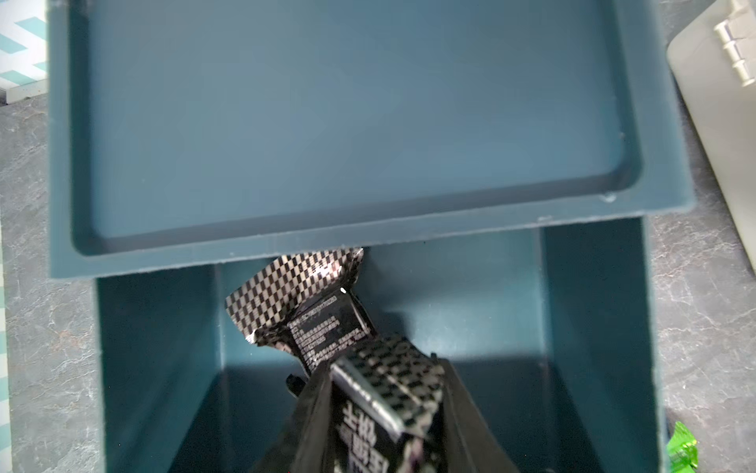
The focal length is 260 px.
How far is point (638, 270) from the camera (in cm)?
8.2
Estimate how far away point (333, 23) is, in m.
0.08
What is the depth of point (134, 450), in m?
0.10
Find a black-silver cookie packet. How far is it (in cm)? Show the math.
Location: (295, 309)
Edges: (249, 342), (356, 279)
Size in the image = sqrt((356 - 249)^2 + (342 - 279)^2) = 124 px
Actual size: about 5.8 cm
Depth = focal length * actual size / size in the image = 260 * 5.8 / 124 = 12.2 cm
